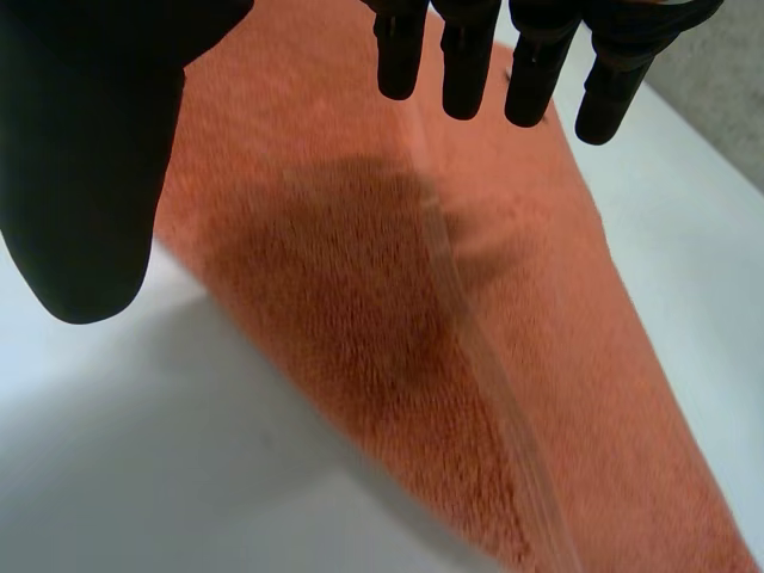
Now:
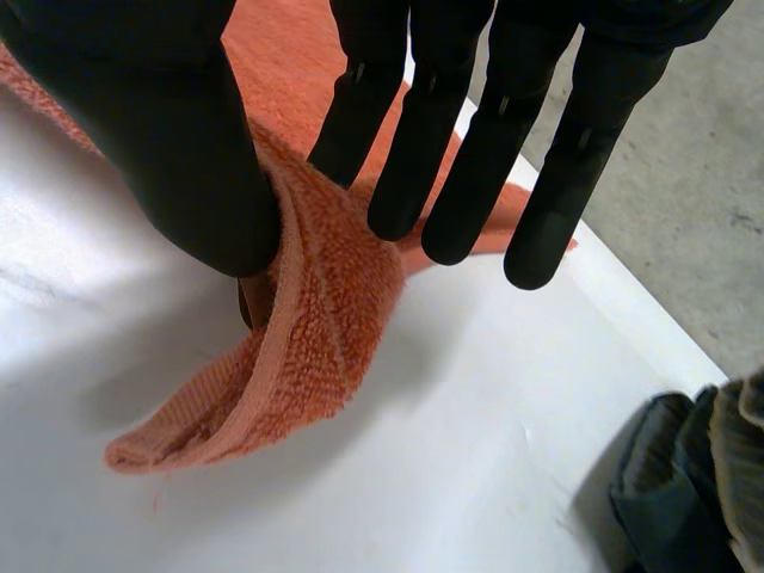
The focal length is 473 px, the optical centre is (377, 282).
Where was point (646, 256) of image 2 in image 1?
out of view
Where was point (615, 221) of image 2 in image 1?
out of view
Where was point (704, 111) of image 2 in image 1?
out of view
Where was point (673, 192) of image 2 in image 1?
out of view
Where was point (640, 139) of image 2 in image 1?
out of view
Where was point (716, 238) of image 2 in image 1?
out of view
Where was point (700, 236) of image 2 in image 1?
out of view
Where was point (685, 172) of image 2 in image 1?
out of view
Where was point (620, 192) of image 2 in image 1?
out of view
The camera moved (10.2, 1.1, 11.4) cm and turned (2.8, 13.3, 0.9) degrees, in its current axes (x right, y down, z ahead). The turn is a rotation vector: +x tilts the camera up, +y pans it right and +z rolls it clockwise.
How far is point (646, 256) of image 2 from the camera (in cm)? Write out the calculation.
Match in image 1: out of view, so can't triangulate
Depth by eye ~ 50.3 cm
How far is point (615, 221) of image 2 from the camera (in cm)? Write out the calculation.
Match in image 1: out of view, so can't triangulate
Depth by eye ~ 50.7 cm
